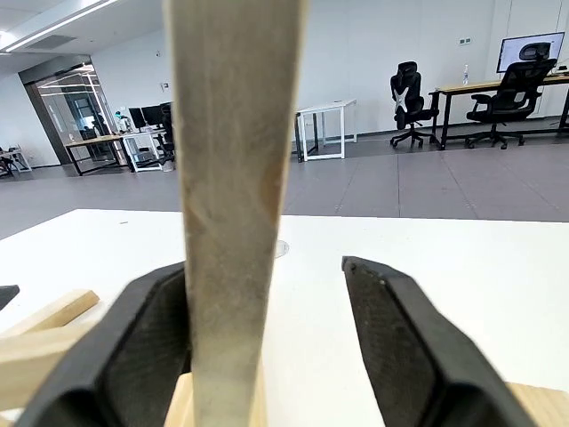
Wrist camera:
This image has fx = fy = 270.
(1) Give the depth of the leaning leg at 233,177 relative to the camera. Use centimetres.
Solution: The camera is 5.8 cm from the leaning leg at 233,177.
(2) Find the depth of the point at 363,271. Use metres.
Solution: It's roughly 0.082 m from the lens.
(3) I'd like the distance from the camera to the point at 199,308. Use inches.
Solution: Its depth is about 2.9 in.
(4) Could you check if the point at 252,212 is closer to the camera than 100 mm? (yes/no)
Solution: Yes.
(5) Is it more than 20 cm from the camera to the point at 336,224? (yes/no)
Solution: Yes.
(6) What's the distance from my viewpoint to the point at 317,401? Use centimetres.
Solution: That's 18.0 cm.
